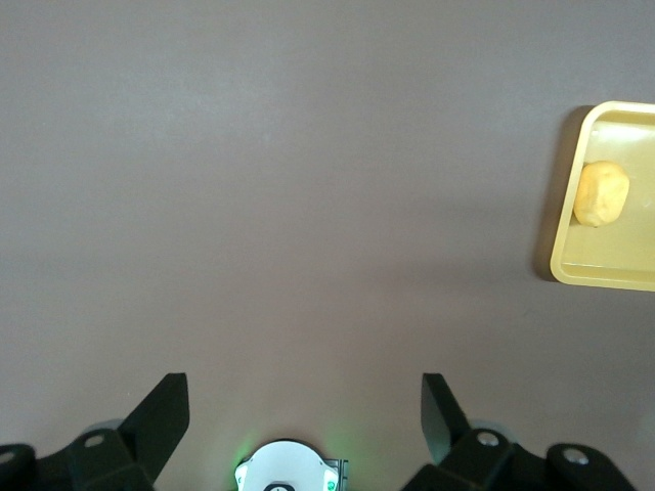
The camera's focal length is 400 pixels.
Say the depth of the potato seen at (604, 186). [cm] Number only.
54.2
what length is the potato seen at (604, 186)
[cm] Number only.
9.0
